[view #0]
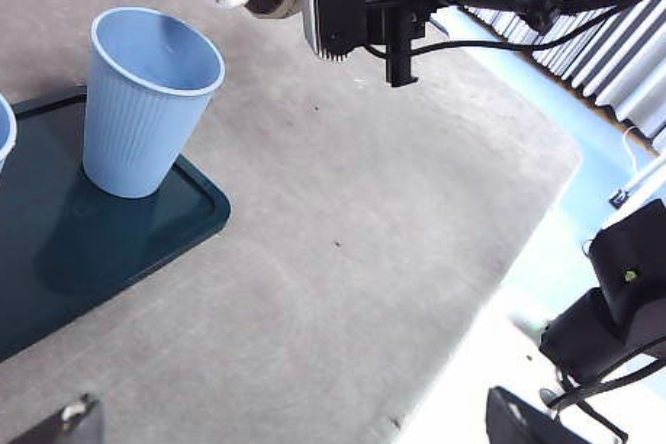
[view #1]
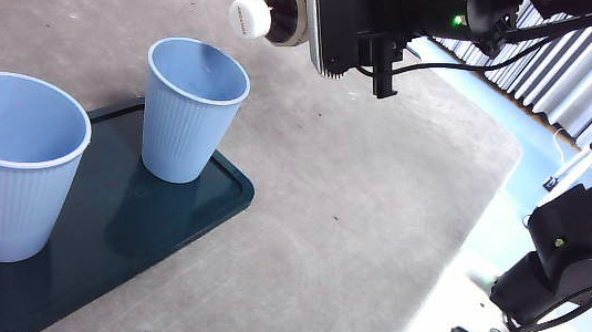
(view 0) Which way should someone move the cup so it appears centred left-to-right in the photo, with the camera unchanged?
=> Right.
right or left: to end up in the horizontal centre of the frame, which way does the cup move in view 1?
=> Right.
